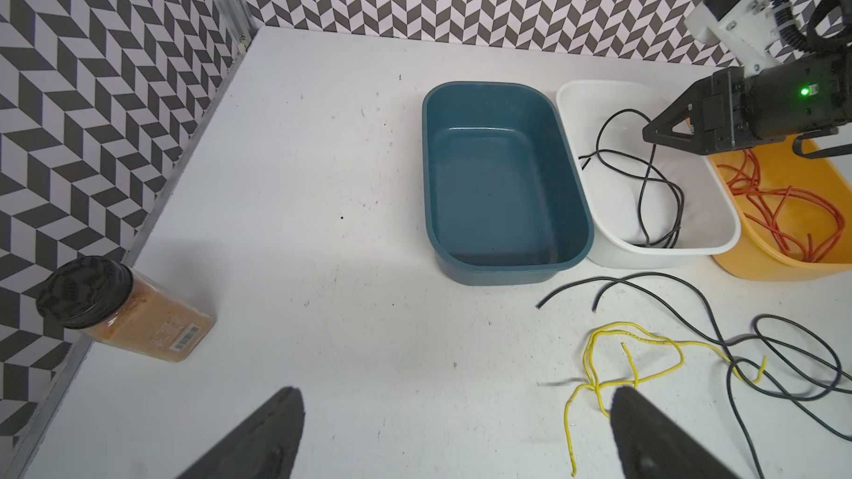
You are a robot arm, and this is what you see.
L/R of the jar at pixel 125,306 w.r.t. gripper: left
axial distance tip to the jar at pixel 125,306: 112 millimetres
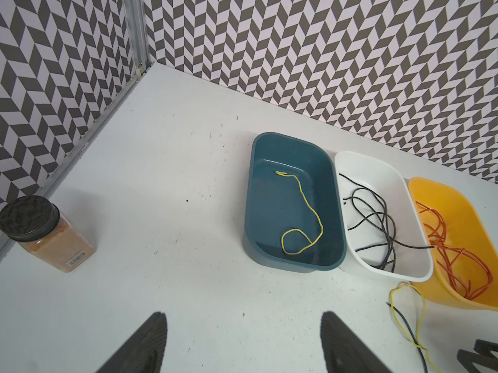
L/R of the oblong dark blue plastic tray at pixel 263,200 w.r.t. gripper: right
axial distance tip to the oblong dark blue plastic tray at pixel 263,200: 314 millimetres
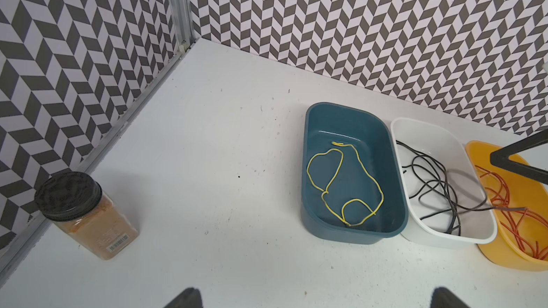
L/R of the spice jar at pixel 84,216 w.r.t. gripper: left
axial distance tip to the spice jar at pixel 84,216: 122 millimetres
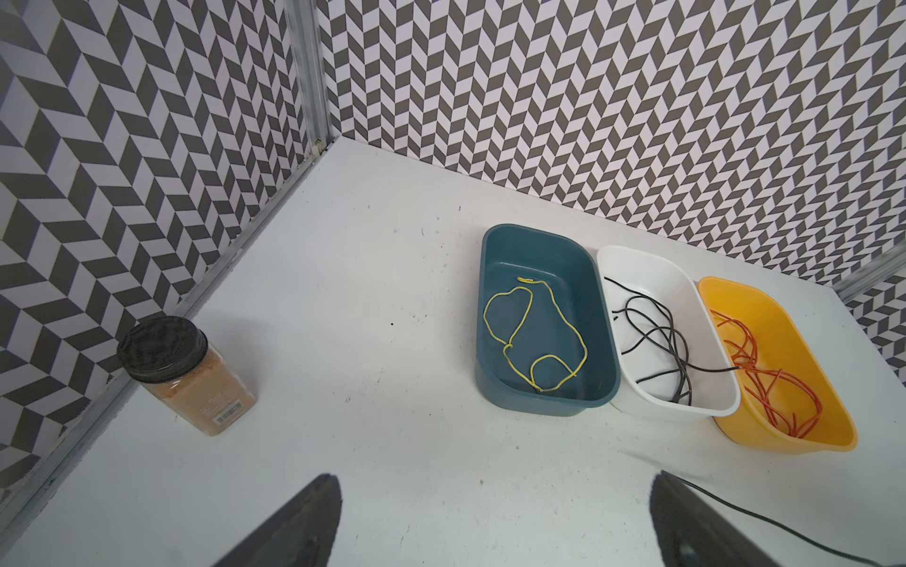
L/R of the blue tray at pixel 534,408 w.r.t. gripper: right
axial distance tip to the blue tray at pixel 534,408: 202 millimetres
